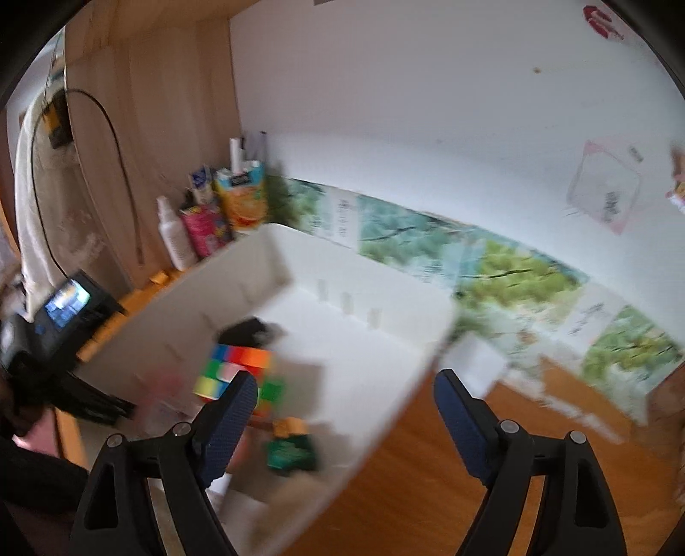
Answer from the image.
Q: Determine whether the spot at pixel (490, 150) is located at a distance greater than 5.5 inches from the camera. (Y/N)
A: Y.
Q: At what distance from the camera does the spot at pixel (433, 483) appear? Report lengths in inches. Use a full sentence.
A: In camera coordinates, the spot at pixel (433, 483) has a depth of 6.8 inches.
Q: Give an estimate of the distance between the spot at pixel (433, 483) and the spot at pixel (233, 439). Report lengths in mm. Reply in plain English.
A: Straight-line distance, the spot at pixel (433, 483) to the spot at pixel (233, 439): 181 millimeters.
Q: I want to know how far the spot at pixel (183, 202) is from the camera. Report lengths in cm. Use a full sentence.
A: The depth of the spot at pixel (183, 202) is 37.1 centimeters.
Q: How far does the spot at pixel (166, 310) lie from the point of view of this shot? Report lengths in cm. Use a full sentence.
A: The estimated depth of the spot at pixel (166, 310) from the camera is 23.3 centimeters.
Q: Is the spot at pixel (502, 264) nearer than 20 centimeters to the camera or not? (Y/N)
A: N.
